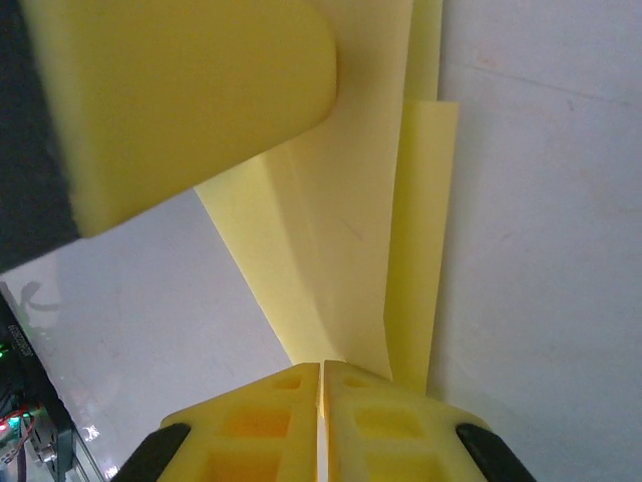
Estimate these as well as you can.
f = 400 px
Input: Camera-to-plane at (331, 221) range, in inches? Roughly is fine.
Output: 3 inches.
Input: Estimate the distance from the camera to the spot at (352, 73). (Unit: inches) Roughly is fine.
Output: 3 inches.
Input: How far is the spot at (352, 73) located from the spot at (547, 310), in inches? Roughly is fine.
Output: 2 inches.
